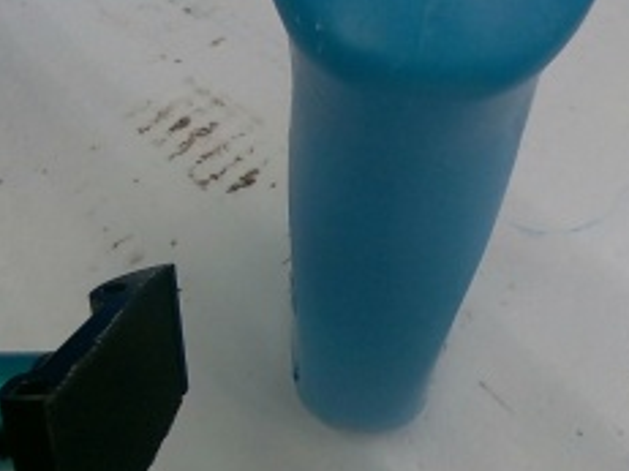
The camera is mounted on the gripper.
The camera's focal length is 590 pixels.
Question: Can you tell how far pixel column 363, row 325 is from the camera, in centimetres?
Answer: About 13.3cm.

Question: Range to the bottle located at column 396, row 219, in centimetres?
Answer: About 10.5cm.

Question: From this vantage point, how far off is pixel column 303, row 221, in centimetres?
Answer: About 12.1cm.

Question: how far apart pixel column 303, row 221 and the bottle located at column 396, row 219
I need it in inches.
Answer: About 0.9in.

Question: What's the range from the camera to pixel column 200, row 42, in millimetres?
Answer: About 307mm.

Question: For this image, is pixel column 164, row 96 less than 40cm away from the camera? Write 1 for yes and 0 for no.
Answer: 1

